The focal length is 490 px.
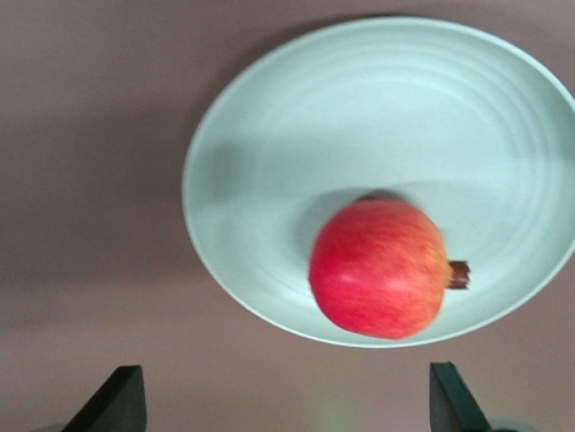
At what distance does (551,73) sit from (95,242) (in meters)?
0.299

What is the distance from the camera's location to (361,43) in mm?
226

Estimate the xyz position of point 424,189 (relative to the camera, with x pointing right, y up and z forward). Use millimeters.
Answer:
(81, 15, 280)

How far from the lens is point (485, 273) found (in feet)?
1.005

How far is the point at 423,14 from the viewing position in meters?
0.225

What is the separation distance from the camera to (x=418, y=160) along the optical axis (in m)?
0.268

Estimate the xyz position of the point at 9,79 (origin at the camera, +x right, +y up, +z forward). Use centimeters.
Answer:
(-15.1, 7.4, 26.8)

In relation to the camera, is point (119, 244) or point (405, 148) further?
point (119, 244)

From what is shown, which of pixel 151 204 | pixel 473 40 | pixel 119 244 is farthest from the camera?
pixel 119 244

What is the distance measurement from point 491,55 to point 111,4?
0.608 feet

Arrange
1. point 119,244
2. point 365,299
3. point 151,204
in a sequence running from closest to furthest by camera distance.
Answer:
point 365,299, point 151,204, point 119,244

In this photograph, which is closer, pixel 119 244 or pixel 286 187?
pixel 286 187

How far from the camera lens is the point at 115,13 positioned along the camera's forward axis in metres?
0.240

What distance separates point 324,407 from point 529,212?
0.879ft

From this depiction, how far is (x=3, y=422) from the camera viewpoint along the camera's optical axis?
505 millimetres

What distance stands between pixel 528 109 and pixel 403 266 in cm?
10.3

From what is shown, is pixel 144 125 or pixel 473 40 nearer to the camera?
pixel 473 40

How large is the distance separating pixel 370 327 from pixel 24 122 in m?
0.226

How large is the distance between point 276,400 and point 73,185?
0.259 m

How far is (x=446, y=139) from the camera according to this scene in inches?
10.19

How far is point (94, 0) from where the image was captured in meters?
0.237

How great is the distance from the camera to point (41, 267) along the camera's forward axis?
35.9cm

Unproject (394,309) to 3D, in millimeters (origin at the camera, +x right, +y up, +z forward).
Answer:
(54, -47, 242)
